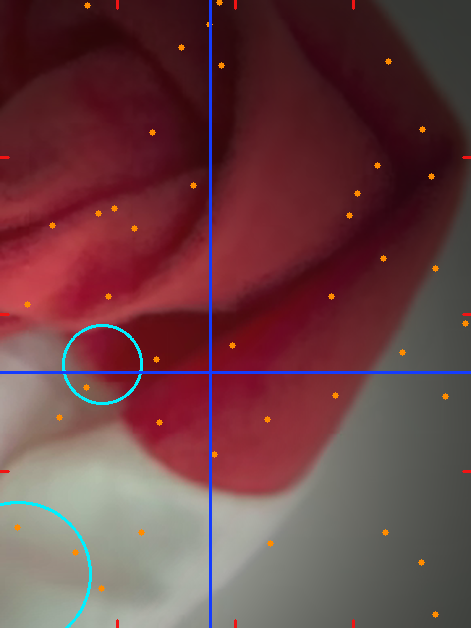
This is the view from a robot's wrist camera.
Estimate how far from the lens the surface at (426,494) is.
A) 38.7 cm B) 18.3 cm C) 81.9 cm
A
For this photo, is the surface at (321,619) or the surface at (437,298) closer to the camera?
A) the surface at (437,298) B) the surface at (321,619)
A
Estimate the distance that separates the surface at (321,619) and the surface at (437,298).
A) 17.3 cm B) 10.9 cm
A
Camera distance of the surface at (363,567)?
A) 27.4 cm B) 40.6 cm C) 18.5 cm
B
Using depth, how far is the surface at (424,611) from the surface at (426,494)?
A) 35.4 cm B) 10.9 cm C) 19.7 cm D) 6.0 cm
D
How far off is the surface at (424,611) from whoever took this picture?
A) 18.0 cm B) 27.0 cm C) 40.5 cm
C
